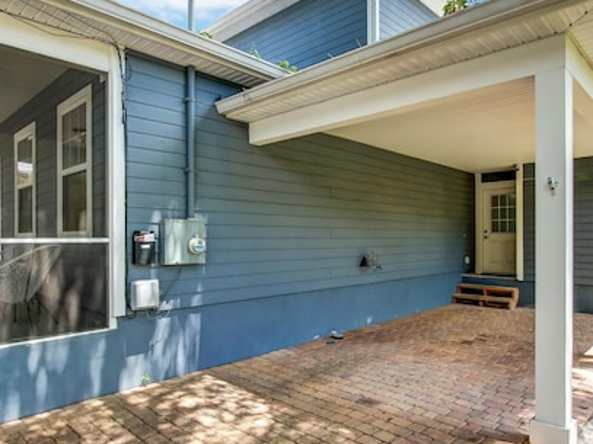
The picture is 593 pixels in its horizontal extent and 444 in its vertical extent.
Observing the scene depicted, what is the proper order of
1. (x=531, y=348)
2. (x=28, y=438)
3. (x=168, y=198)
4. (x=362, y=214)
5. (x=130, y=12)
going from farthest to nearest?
(x=362, y=214), (x=531, y=348), (x=168, y=198), (x=130, y=12), (x=28, y=438)

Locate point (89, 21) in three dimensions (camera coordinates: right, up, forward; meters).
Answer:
(-1.59, 1.54, 3.23)

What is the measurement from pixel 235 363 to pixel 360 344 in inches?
67.1

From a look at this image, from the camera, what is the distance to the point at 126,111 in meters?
3.68

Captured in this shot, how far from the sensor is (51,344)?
10.5ft

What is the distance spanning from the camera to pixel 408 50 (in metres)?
3.10

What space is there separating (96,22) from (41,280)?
2.15 meters

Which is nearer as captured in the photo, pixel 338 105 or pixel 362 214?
pixel 338 105

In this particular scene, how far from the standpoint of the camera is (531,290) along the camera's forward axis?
806 centimetres

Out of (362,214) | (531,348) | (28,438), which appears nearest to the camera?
(28,438)

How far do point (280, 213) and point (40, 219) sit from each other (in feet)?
10.3

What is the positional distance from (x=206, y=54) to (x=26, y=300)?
105 inches

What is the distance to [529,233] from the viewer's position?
26.6ft

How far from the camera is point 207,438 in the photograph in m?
2.82

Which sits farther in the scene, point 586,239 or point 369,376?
point 586,239

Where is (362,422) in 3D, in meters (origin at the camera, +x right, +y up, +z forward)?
(0.47, -1.47, 3.13)

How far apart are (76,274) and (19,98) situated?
333 centimetres

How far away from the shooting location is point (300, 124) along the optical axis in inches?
167

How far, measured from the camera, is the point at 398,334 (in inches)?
235

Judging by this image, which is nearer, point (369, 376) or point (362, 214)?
point (369, 376)

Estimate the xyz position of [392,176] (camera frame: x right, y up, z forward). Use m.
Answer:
(1.52, 0.72, 6.98)

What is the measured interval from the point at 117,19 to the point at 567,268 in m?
3.61

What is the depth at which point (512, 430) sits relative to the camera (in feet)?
9.99
